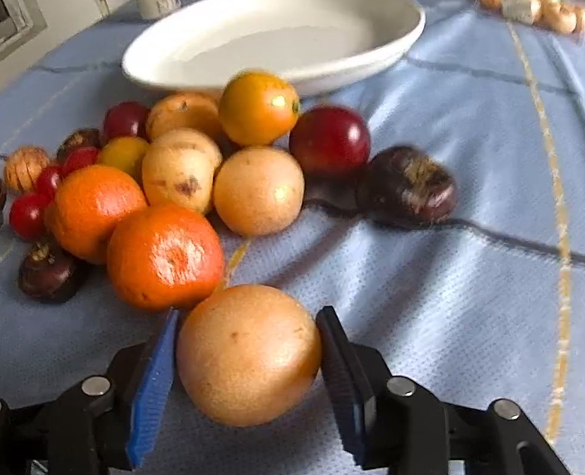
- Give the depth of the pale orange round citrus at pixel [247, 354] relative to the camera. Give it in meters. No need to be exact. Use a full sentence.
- Seen from the camera, the pale orange round citrus at pixel [247, 354] lies at a depth of 0.10 meters.
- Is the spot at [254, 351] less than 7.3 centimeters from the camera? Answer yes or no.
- no
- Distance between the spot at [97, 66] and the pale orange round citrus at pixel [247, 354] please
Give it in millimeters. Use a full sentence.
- In the real scene, the spot at [97, 66] and the pale orange round citrus at pixel [247, 354] are separated by 423 millimeters, point to point.
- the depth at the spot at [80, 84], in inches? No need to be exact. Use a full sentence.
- In camera coordinates, the spot at [80, 84] has a depth of 13 inches.
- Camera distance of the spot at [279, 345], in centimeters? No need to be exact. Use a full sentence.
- The range from the camera to the spot at [279, 345] is 10 centimeters.
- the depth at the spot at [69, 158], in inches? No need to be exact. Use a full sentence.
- The estimated depth of the spot at [69, 158] from the camera is 8 inches.
